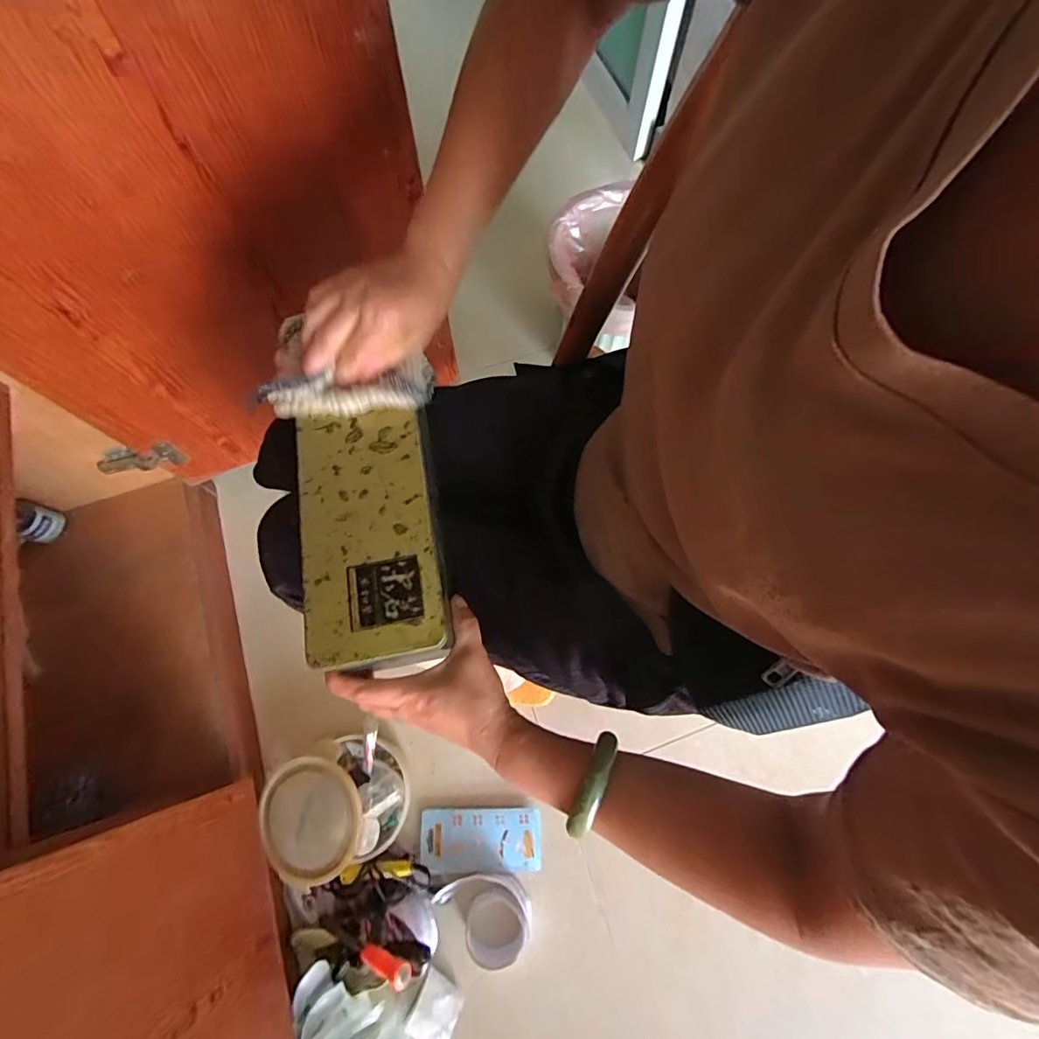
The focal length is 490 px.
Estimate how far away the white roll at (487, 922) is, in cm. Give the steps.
Edges: (454, 879), (514, 963)
True size: about 14.8 cm
Size in the image = sqrt((514 - 454)^2 + (963 - 879)^2) = 103 px
Distance = focal length * true size / size in the image = 490 * 14.8 / 103 = 70.4 cm
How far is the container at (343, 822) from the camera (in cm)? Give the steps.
Edges: (331, 740), (331, 881)
True size: about 20.7 cm
Size in the image = 881 - 740 = 141 px
Distance = focal length * true size / size in the image = 490 * 20.7 / 141 = 71.9 cm
